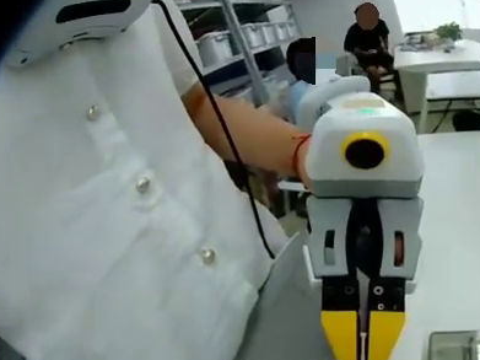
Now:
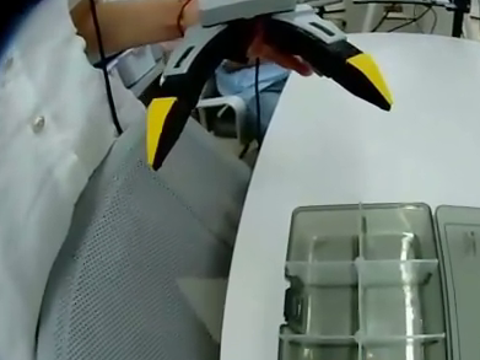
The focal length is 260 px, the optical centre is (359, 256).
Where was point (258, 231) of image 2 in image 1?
hidden
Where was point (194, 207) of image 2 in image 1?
hidden
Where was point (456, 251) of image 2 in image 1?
out of view
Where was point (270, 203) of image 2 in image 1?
hidden
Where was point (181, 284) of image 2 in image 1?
out of view
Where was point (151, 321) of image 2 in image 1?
out of view
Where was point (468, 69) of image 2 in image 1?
out of view
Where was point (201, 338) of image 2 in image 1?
out of view
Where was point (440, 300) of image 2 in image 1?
out of view
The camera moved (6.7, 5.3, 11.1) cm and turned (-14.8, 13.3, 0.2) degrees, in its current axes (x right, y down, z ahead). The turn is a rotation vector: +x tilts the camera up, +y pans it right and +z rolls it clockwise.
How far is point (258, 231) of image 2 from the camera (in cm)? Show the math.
Match in image 1: hidden, so can't triangulate
Estimated depth: about 25.9 cm
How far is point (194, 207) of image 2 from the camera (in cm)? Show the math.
Match in image 1: hidden, so can't triangulate
Estimated depth: about 23.9 cm
